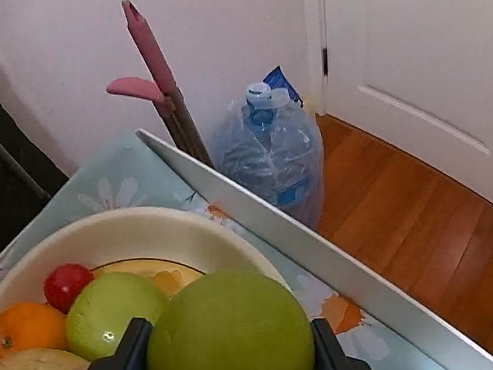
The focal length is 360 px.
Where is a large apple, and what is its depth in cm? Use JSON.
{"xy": [230, 349], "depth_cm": 9.0}
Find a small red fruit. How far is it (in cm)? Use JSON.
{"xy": [65, 283], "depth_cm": 18.5}
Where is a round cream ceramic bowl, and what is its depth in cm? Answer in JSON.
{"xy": [126, 232], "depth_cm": 20.3}
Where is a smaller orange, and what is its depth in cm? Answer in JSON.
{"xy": [25, 325], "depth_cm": 15.7}
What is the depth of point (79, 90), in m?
0.628
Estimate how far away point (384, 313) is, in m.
0.160
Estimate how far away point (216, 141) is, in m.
1.023
